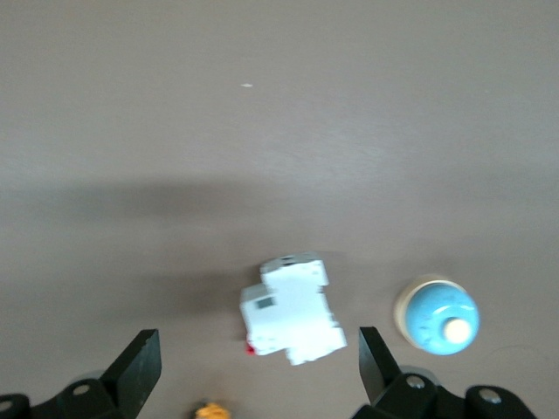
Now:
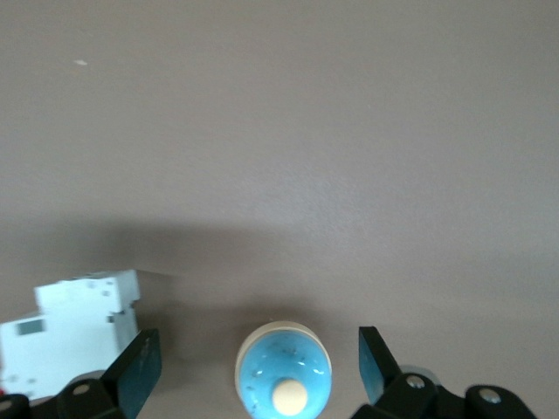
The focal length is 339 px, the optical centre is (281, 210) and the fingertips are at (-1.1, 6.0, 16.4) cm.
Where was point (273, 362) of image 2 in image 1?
[439, 307]
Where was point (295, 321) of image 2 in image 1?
[438, 275]
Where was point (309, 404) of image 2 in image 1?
[469, 334]
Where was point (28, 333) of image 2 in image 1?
[264, 307]
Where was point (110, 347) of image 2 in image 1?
[323, 311]
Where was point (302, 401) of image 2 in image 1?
[466, 332]
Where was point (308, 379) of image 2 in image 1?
[467, 316]
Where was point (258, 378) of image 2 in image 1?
[430, 320]
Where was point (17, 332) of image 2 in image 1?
[256, 307]
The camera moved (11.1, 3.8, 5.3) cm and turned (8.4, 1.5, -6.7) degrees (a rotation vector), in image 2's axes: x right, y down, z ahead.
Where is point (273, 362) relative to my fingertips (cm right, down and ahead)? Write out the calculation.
Same point in image 1: (439, 307)
Lens distortion: small
Without the rotation = (439, 307) rotated by (-8.4, -1.5, 6.7) degrees = (421, 381)
Parallax in x = 421 − 273 = 148 px
Pixels from centre = 421 − 281 = 140 px
Depth = (focal length × move right − pixels from centre × move ahead) / parallax = (339 × 11.1 − 140 × 5.3) / 148 = (3762.9 − 742) / 148 = 3020.9 / 148 = 20.4 cm
Right of the camera = (x − centre x) × depth / focal length = (273 − 281) × 20.4 / 339 = -0.5 cm
Down from the camera = (y − centre y) × depth / focal length = (362 − 210) × 20.4 / 339 = 9.1 cm
Offset = (right, down, depth) − fingertips = (-0.5, 9.1, 20.4) − (-1.1, 6.0, 16.4) = (0.6, 3.1, 4.0) cm
Between the fingers? no
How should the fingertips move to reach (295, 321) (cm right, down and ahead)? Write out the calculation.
Same point in image 1: (438, 275)
Lens distortion: small
Without the rotation = (438, 275) rotated by (-8.4, -1.5, 6.7) degrees = (422, 346)
Parallax in x = 422 − 295 = 127 px
Pixels from centre = 422 − 281 = 141 px
Depth = (focal length × move right − pixels from centre × move ahead) / parallax = (339 × 11.1 − 141 × 5.3) / 127 = (3762.9 − 747.3) / 127 = 3015.6 / 127 = 23.7 cm
Right of the camera = (x − centre x) × depth / focal length = (295 − 281) × 23.7 / 339 = 1.0 cm
Down from the camera = (y − centre y) × depth / focal length = (321 − 210) × 23.7 / 339 = 7.8 cm
Offset = (right, down, depth) − fingertips = (1.0, 7.8, 23.7) − (-1.1, 6.0, 16.4) = (2.1, 1.8, 7.3) cm
Between the fingers? no
